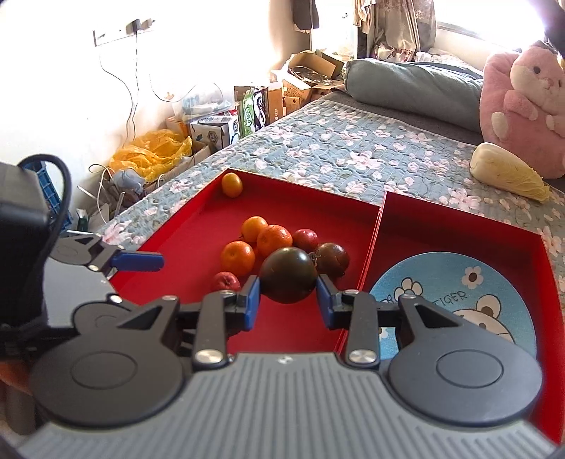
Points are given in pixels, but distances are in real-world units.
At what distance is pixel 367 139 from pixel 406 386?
560mm

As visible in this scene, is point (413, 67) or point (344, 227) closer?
point (344, 227)

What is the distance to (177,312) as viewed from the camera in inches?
3.19

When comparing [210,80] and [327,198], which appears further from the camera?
[210,80]

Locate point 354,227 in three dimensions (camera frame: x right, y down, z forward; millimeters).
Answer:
(88, 13, 334)

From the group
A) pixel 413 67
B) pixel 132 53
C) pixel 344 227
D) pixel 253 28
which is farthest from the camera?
pixel 253 28

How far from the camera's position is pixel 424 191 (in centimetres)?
39.4

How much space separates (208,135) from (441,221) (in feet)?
3.516

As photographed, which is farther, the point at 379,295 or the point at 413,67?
the point at 413,67

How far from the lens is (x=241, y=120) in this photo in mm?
1445

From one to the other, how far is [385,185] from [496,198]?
231mm

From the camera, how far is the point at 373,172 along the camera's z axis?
441 mm

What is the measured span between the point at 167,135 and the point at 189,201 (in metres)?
0.972

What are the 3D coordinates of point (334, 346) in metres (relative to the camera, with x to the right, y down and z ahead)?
(0.044, 0.117, 0.216)

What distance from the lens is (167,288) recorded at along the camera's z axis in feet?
0.877

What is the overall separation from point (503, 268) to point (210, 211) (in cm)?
41.4

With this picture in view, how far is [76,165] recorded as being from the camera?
895 mm

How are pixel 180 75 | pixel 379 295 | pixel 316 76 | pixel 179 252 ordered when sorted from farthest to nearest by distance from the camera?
1. pixel 316 76
2. pixel 180 75
3. pixel 179 252
4. pixel 379 295

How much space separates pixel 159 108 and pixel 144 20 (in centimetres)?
50.2

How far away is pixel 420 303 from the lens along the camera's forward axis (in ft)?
0.264

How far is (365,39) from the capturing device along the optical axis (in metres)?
1.725

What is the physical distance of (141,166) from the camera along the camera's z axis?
1.009 m

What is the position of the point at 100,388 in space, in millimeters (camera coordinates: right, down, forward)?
(-40, 37, 37)
